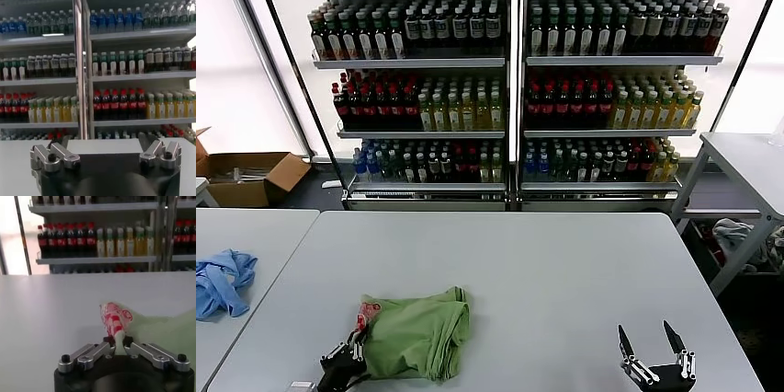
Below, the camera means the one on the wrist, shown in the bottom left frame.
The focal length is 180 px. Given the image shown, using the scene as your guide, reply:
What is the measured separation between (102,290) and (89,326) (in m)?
0.167

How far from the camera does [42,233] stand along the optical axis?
1281mm

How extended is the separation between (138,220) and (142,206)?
352 millimetres

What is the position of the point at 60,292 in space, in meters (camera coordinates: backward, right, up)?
(-0.464, -0.096, 0.005)

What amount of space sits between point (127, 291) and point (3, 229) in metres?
1.926

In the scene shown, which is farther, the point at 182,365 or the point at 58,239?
the point at 58,239

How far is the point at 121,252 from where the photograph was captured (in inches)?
50.53

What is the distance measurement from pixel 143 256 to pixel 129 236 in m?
0.174

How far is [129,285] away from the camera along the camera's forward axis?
48.5 centimetres

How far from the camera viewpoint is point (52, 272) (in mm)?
1562

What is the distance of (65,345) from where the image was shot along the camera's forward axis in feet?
0.860

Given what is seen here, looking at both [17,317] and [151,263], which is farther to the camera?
[151,263]

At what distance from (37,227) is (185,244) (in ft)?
4.524

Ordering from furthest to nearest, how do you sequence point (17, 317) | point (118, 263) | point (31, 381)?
1. point (118, 263)
2. point (17, 317)
3. point (31, 381)

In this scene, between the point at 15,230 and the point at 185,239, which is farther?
the point at 15,230

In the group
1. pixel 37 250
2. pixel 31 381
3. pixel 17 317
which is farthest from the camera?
pixel 37 250

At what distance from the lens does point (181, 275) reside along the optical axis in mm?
545

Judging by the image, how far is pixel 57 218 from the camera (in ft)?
5.072

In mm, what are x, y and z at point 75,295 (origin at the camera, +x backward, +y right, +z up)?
(-436, -54, -5)

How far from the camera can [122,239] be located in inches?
49.41

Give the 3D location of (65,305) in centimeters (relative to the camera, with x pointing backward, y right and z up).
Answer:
(-38.8, -7.1, -2.6)

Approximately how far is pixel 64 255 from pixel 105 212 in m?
0.540

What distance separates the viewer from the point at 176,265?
1482 mm
